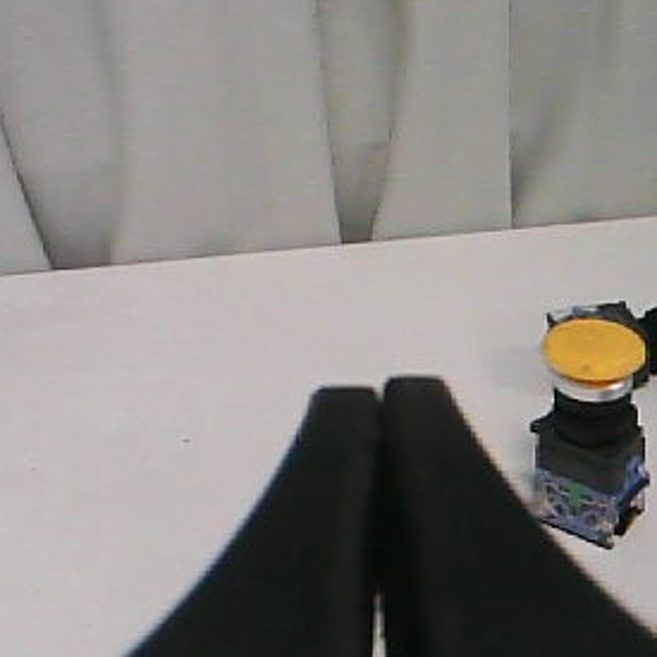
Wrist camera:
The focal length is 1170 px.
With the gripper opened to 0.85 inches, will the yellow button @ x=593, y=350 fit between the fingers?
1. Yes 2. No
2.
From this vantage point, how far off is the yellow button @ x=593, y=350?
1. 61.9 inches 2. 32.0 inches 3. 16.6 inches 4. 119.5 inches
3.
